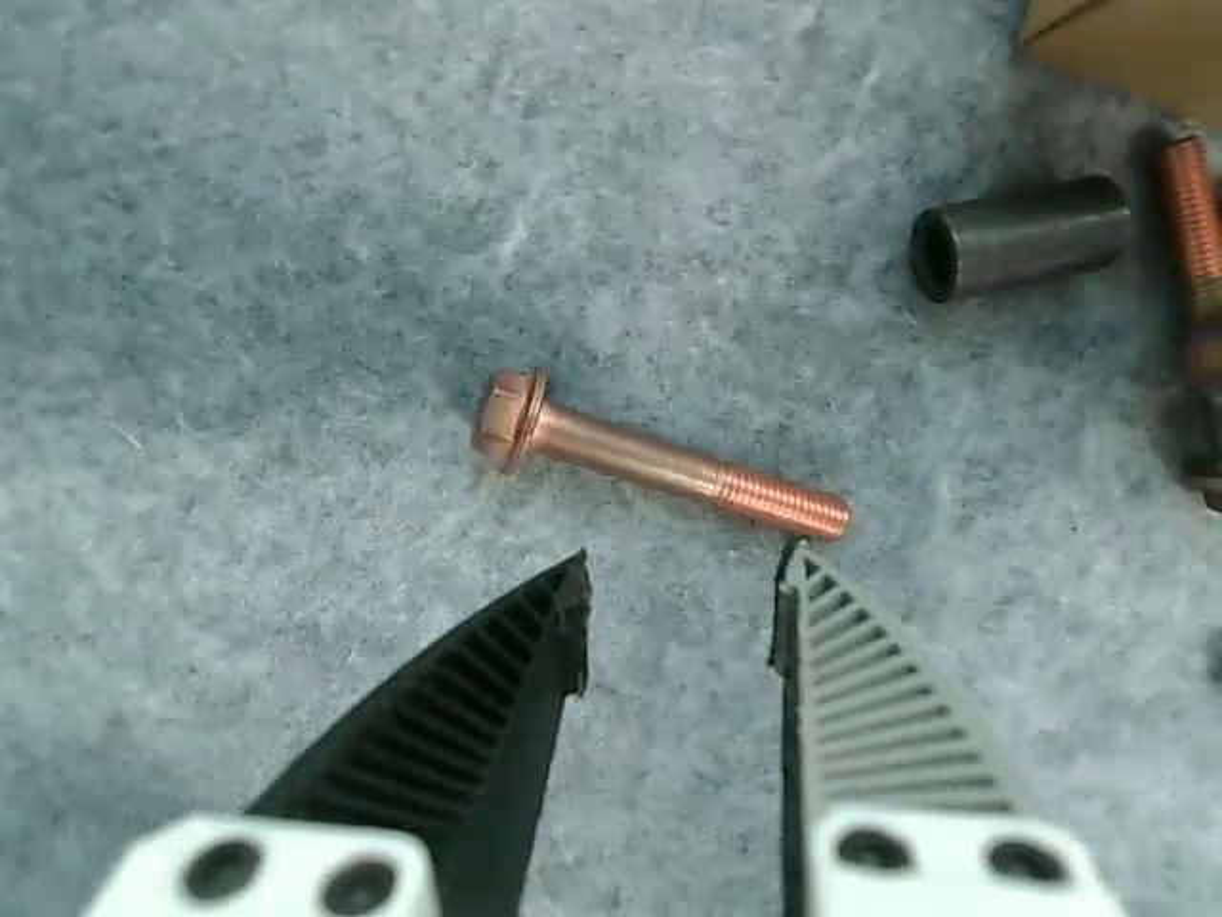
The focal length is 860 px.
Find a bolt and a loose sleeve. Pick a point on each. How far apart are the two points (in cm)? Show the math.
Bolt: pixel (650, 451), depth ≈ 16.3 cm
Loose sleeve: pixel (1024, 234), depth ≈ 15.9 cm
Offset in the image plane ≈ 7.9 cm
Depth offset = 16.3 - 15.9 = 0.4 cm
Total distance = sqrt(offset in the image plane^2 + depth offset^2) = sqrt(7.9^2 + 0.4^2) = 7.9 cm
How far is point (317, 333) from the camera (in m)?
0.16
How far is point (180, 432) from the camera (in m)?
0.16
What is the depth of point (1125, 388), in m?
0.18
